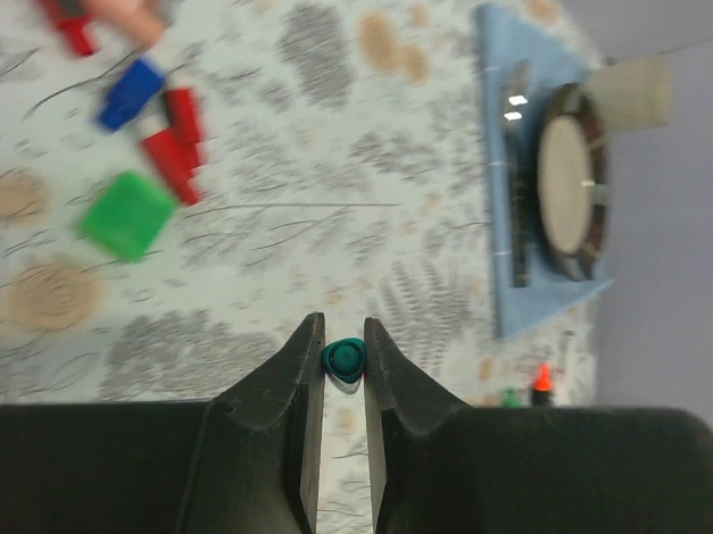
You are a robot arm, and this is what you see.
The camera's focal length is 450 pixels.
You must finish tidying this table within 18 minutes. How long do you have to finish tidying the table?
I have 18 minutes to finish tidying it.

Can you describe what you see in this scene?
I am looking down at a table covered in a pale floral pattern, with my dark gripper fingers around a slim item with a teal-green end. Red, blue and green items lie at the upper left. A place setting with a round dish, a knife and a pale cup is at the upper right.

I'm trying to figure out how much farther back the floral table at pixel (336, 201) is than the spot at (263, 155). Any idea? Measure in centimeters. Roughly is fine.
Around 4 cm.

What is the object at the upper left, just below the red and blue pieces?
It is a bright green, roughly square block-like object.

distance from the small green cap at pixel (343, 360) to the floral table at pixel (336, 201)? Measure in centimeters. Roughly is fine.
Around 17 cm.

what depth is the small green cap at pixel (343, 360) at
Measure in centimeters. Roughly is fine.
Around 12 cm.

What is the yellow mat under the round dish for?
The mat is blue, not yellow.

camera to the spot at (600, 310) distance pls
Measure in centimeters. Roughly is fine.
Around 68 cm.

